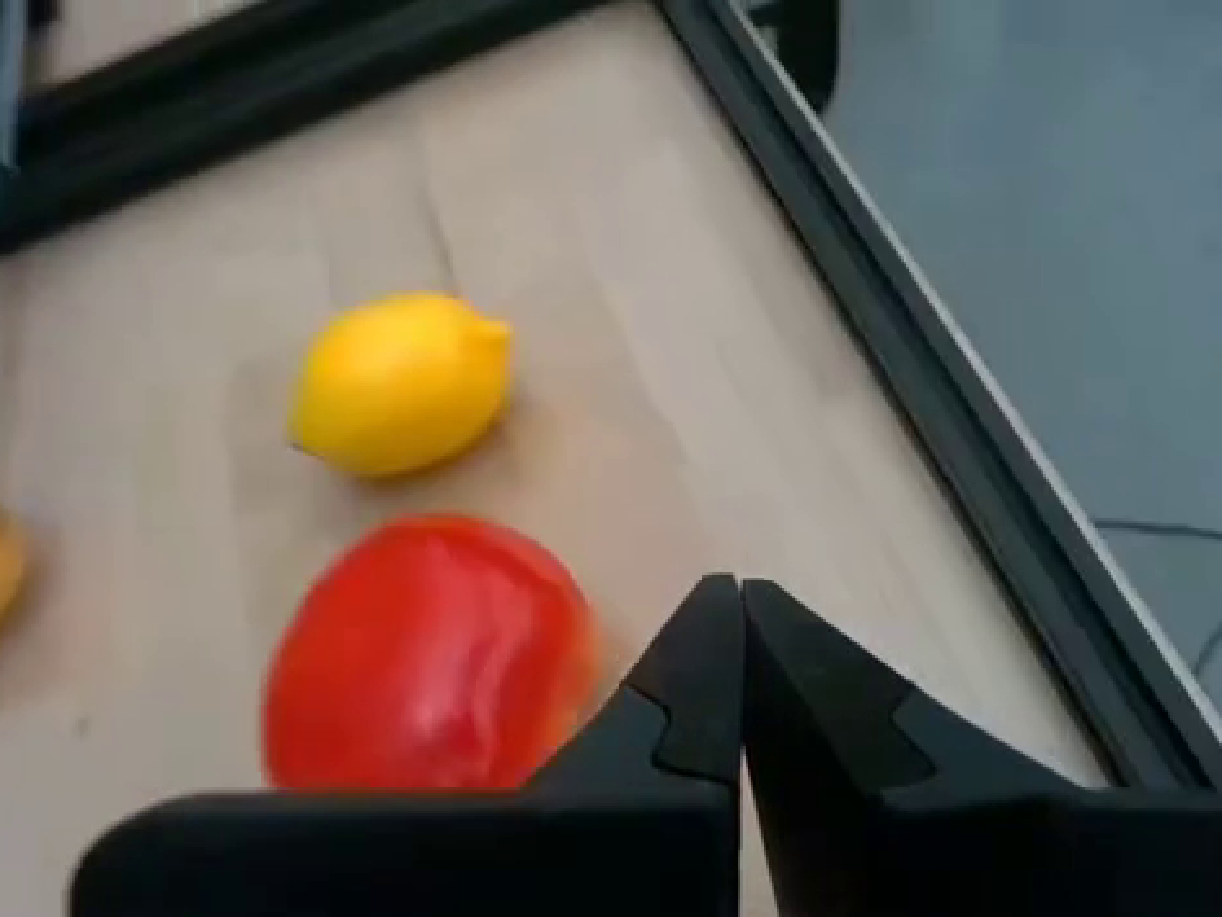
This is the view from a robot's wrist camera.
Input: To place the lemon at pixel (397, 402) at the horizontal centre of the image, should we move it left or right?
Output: right
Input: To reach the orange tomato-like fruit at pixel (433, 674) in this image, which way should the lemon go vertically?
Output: down
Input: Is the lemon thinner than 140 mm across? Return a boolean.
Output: True
